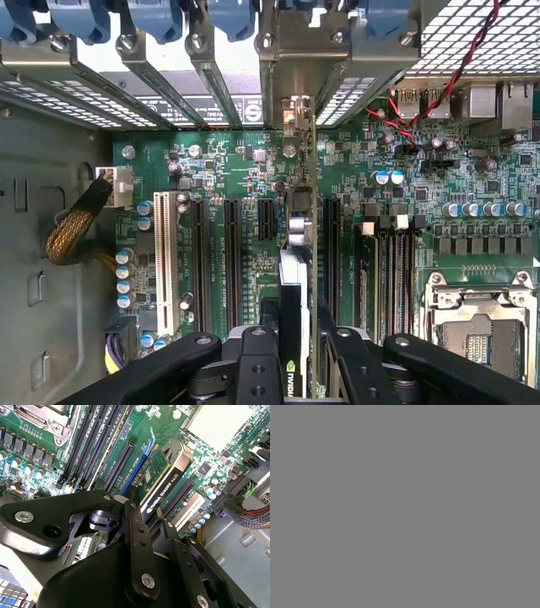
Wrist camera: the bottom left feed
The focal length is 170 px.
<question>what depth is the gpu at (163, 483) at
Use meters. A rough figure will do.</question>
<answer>It's roughly 0.12 meters from the lens.</answer>
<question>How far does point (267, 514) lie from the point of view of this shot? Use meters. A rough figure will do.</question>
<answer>Depth: 0.13 meters.</answer>
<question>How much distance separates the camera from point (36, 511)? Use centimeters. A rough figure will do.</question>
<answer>About 7 centimeters.</answer>
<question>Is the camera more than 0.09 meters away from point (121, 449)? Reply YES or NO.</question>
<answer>YES</answer>
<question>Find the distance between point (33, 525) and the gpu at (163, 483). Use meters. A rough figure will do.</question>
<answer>Somewhere around 0.09 meters.</answer>
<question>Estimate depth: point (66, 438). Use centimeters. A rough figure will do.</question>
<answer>17 centimeters from the camera.</answer>
